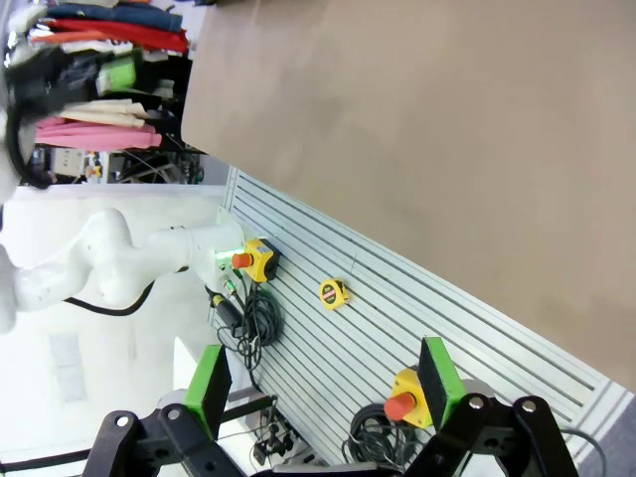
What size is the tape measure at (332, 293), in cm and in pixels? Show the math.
Physical size ≈ 5.8 cm
Edges: (326, 281), (339, 306)
Size in the image = sqrt((339 - 326)^2 + (306 - 281)^2) = 28 px
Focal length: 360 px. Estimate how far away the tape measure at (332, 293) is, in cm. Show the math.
Distance = focal length * physical size / size in the image = 360 * 5.8 / 28 = 74.6 cm
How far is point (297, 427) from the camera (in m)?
0.858
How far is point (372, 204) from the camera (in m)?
0.470
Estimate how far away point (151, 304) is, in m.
2.015
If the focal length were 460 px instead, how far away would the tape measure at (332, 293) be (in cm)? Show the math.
Distance = focal length * physical size / size in the image = 460 * 5.8 / 28 = 95.3 cm
